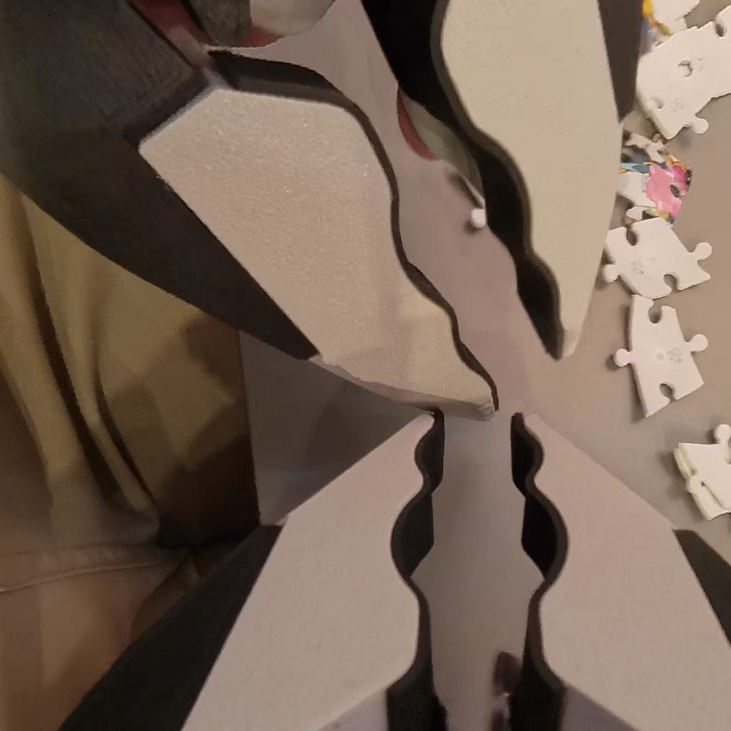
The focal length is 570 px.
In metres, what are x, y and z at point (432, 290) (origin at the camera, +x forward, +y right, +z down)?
(0.116, 0.014, -0.013)

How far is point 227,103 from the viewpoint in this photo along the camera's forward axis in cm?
8.6

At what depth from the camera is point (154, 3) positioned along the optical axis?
8.7 cm

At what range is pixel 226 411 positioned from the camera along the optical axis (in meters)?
0.199

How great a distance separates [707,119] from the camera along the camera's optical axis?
21.2 cm

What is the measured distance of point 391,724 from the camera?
0.211 ft

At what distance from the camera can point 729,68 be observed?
0.712 feet

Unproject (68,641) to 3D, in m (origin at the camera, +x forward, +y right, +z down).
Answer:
(0.151, -0.073, 0.071)

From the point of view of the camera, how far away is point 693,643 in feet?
0.204

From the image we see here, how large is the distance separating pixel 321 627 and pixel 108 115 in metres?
0.068

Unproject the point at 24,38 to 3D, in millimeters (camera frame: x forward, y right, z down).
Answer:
(78, -35, -33)

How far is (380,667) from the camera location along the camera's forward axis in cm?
6.6

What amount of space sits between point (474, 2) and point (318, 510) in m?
0.079

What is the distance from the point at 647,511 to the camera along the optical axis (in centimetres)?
8.8
